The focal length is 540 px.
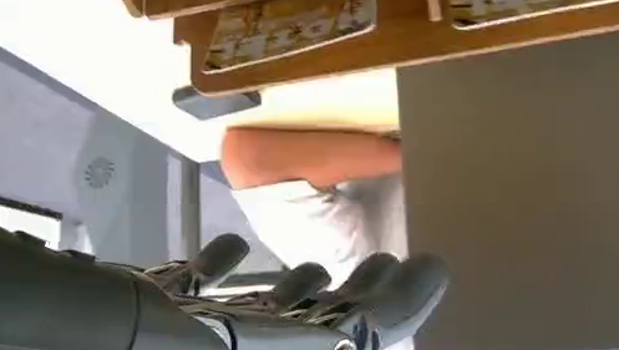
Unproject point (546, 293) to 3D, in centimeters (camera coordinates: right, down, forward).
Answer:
(11.5, 5.8, 26.3)

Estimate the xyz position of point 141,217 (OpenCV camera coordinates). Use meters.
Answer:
(-0.462, 0.116, 1.483)

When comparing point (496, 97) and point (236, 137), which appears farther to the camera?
point (236, 137)

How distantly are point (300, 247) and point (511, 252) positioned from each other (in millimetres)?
375

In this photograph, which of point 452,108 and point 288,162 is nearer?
point 452,108

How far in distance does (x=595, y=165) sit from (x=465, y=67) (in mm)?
102

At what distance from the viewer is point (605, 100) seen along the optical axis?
30.7 cm

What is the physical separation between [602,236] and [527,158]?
0.06 metres

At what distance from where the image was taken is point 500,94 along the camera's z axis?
1.085 feet

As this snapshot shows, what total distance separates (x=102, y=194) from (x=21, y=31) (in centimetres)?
116.4

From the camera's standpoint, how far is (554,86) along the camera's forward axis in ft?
1.06

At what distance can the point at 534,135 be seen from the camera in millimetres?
310

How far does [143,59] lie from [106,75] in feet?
0.16

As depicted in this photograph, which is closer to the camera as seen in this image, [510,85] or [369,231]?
[510,85]

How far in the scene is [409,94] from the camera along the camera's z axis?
352mm

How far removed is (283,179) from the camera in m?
0.60

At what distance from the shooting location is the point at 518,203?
0.29 metres

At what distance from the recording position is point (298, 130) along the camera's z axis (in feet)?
2.02

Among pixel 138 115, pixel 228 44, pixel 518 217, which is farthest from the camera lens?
pixel 138 115

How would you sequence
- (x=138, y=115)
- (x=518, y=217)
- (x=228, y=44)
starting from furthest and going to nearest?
(x=138, y=115)
(x=518, y=217)
(x=228, y=44)

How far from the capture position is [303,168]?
59.9cm

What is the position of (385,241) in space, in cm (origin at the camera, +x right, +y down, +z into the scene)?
(9.2, 8.0, 65.6)

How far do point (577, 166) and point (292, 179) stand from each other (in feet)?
1.14
